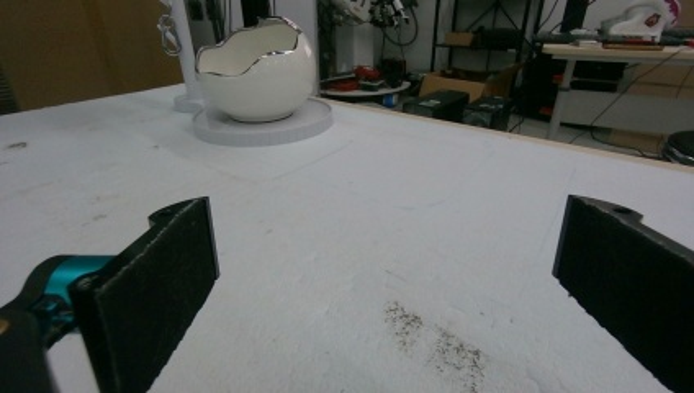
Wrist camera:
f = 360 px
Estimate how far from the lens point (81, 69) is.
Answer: 147.1 cm
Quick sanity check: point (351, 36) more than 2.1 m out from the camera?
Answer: yep
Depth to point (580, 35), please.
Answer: 122.1 cm
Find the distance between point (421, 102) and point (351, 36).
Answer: 172.6 cm
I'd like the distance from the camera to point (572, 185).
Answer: 27.9 cm
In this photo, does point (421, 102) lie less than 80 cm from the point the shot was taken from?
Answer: nope
